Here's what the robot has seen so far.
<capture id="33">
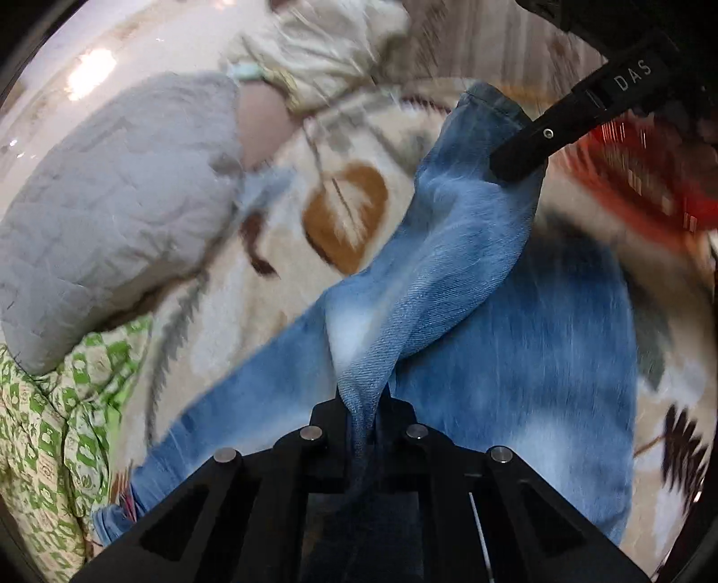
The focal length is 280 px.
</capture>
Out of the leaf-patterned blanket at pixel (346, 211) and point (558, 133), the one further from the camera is the leaf-patterned blanket at pixel (346, 211).
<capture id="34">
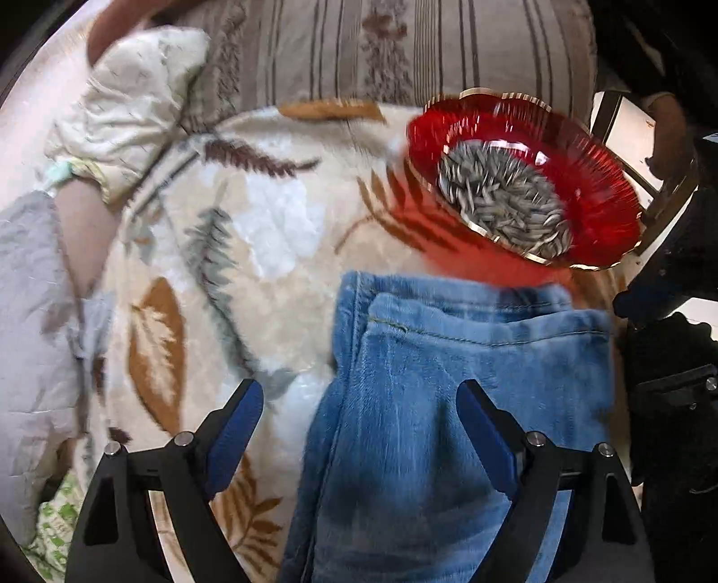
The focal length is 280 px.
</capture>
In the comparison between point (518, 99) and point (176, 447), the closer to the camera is point (176, 447).
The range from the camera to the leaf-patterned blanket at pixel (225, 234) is 9.6 inches.
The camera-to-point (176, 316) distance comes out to 8.7 inches.
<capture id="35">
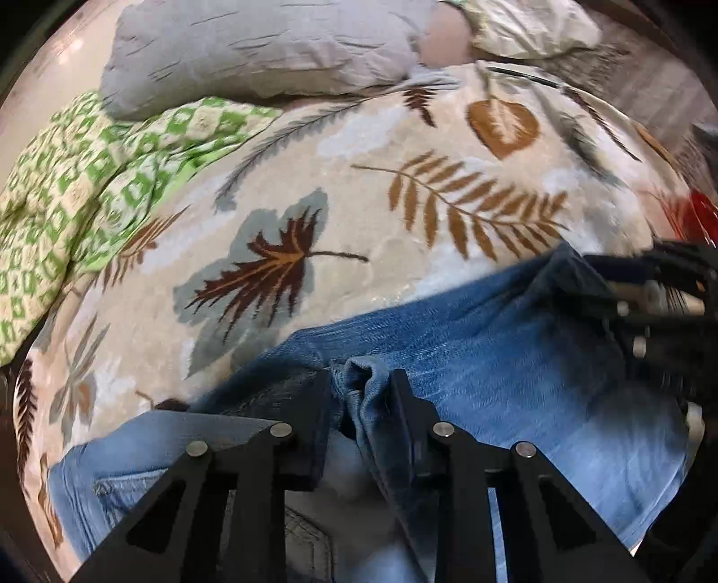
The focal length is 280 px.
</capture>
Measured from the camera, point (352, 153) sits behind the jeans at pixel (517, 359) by 4.5 inches.
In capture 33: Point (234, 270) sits 11.0 inches from the camera.
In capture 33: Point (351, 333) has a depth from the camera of 5.5 inches.
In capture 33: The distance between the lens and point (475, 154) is 5.1 inches.
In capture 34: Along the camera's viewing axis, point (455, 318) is 6.0 inches out.
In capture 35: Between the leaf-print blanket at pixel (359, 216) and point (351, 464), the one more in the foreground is point (351, 464).
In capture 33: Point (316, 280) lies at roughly 9.3 inches from the camera.
